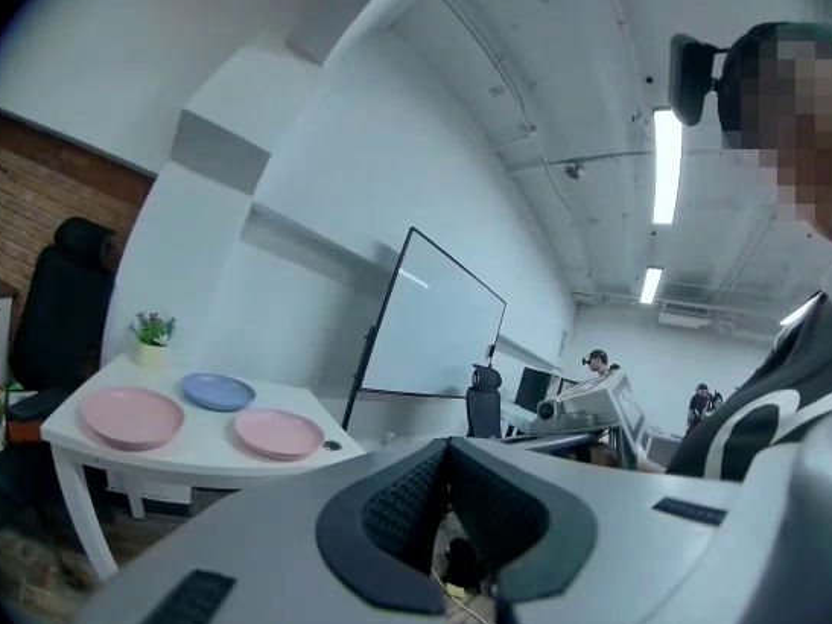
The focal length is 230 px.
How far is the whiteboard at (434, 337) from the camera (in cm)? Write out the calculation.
True span: about 89.3 cm
Edges: (416, 394), (459, 264)
Apparent span = sqrt((459 - 416)^2 + (394 - 264)^2) = 137 px
Depth = focal length * true span / apparent span = 230 * 89.3 / 137 = 149.9 cm
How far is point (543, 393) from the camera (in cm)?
242.0
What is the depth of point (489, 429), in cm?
144.5
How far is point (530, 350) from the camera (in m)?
3.098
